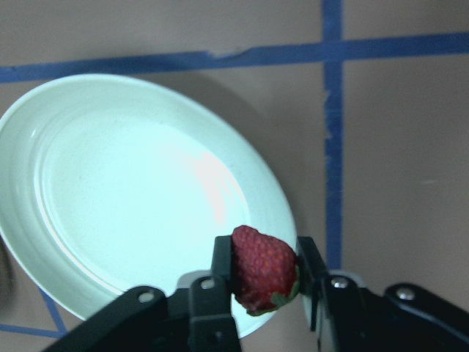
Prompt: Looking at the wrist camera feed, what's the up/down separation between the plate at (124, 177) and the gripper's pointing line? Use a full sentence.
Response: In the wrist view, the vertical jog that puts the tool tip in line with the plate is 0.9 in up.

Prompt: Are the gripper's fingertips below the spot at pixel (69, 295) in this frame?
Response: No.

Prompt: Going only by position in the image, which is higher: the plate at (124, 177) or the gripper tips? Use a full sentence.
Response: The plate at (124, 177) is higher in the image.

